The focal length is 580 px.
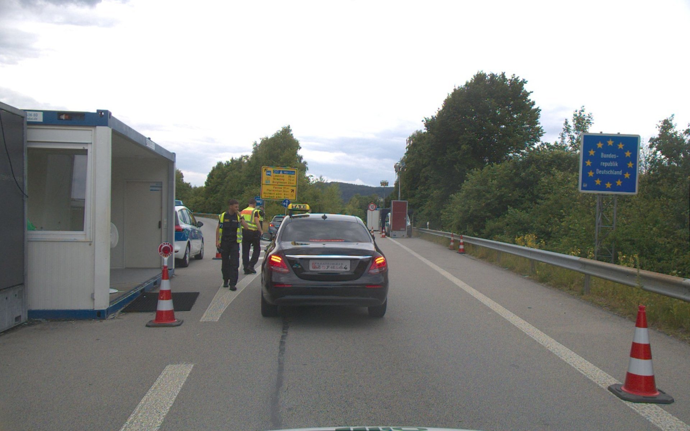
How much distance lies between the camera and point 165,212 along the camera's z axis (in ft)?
45.7

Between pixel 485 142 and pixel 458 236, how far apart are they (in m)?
15.8

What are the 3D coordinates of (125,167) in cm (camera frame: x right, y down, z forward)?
(-536, -100, 1380)

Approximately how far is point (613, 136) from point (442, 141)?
96.3ft

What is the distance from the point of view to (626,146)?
15.2 m

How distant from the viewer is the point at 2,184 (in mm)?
7054

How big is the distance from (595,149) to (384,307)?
9.57 m

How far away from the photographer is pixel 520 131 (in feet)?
141

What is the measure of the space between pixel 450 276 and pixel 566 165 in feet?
45.8

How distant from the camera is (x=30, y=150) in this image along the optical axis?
318 inches

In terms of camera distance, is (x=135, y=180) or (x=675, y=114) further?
(x=675, y=114)

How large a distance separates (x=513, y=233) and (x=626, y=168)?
8389mm

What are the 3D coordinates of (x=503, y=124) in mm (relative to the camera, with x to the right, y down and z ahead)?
(11364, -6232, 43231)

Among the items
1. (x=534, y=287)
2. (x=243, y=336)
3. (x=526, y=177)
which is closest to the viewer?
(x=243, y=336)

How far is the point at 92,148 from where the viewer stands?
26.6ft

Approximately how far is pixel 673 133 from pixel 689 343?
10804mm

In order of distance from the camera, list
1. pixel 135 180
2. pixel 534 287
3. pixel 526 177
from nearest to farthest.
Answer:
pixel 534 287, pixel 135 180, pixel 526 177

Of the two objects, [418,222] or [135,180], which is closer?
[135,180]

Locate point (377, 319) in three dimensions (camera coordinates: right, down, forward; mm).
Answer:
(367, 1419, 8023)

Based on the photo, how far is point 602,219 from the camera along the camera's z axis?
2074cm

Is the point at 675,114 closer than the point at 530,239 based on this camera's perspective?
Yes

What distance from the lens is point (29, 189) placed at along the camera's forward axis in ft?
26.1

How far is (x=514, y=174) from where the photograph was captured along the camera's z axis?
2675 centimetres
